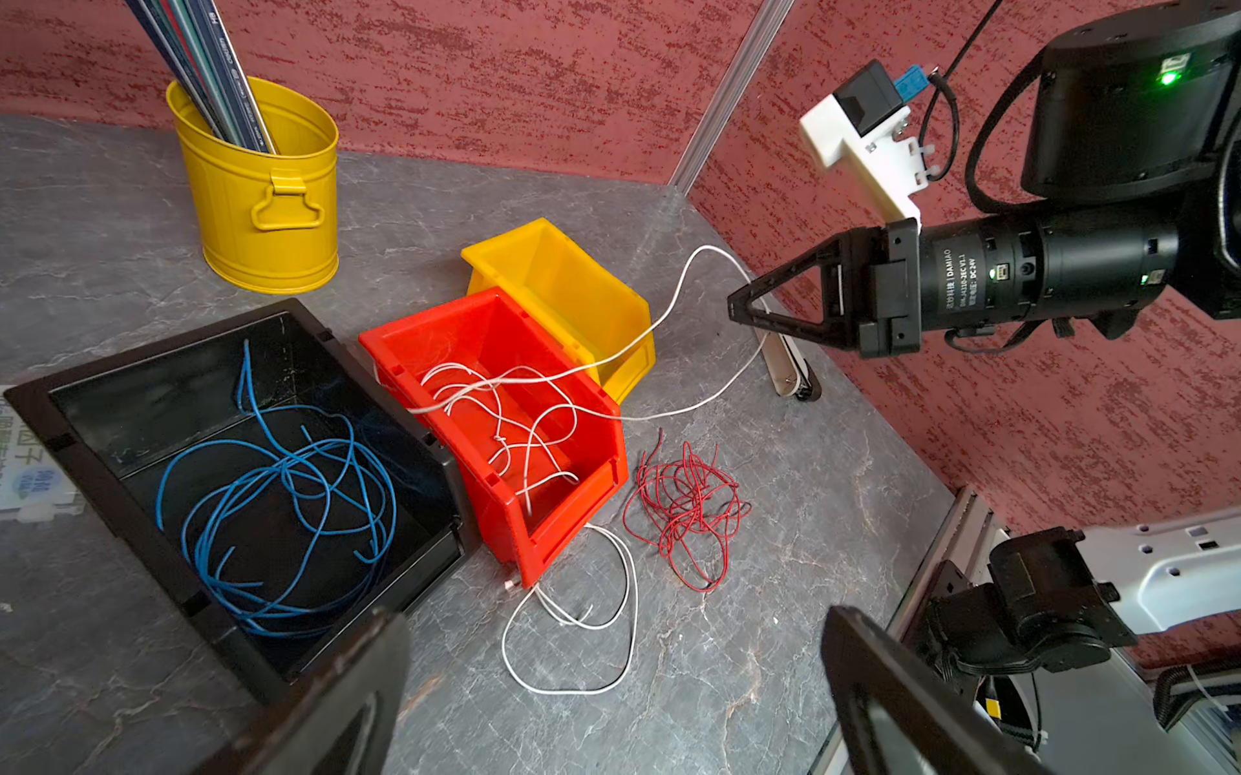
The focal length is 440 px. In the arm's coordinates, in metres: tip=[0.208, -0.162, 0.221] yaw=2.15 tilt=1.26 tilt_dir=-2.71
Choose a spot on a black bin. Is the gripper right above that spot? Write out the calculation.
Black bin: at (100, 469)
Spot straight below the gripper: (446, 747)
Gap right in the picture ≈ -0.174 m
Gap up in the picture ≈ 0.072 m
Picture right, in the arm's axes = (cos(yaw), sin(yaw)) = (cos(2.15), sin(2.15)) = (-0.547, 0.837)
Picture up, in the arm's axes = (-sin(yaw), cos(yaw)) = (-0.837, -0.547)
Move = gap right × picture right + gap up × picture up = -0.174 × (-0.547, 0.837) + 0.072 × (-0.837, -0.547) = (0.035, -0.185) m
Target = tip + move = (0.208, -0.162) + (0.035, -0.185) = (0.243, -0.347) m
Length of the move = √(0.035² + (-0.185)²) = 0.188 m
Lined up (within 0.02 m)? 0.188 ≥ 0.02, so no
